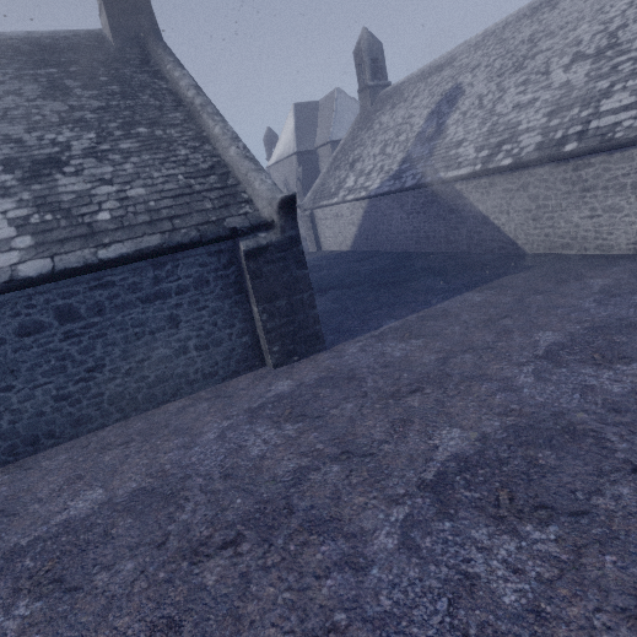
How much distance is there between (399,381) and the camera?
21.0ft

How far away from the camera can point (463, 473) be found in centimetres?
418

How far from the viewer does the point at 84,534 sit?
4517 millimetres

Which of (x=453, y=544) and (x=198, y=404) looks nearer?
(x=453, y=544)

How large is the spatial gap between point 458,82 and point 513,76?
12.5ft

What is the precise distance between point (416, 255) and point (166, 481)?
1406cm

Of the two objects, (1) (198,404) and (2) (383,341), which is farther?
(2) (383,341)

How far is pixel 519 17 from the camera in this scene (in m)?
16.7

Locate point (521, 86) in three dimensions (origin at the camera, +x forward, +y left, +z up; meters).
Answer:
(13.93, -7.24, 8.31)

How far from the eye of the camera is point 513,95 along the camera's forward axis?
551 inches

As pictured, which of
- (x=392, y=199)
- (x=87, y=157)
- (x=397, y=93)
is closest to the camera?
(x=87, y=157)

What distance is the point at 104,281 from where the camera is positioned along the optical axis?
6.72 m

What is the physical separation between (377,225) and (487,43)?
940cm

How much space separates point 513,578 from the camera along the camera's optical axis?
119 inches

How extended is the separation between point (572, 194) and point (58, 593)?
44.8ft

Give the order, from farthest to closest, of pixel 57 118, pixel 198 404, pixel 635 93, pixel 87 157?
pixel 635 93 > pixel 57 118 > pixel 87 157 > pixel 198 404

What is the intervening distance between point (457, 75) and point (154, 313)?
1867cm

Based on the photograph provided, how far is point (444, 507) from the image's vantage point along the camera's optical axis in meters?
3.80

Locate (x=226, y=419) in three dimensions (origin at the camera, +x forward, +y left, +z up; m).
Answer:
(6.43, 1.50, -1.63)

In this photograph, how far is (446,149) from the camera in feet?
51.9

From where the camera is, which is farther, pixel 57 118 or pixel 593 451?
pixel 57 118

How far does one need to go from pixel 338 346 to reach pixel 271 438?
3.28 metres

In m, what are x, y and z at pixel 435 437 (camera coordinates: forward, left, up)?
(4.84, -1.42, -1.45)
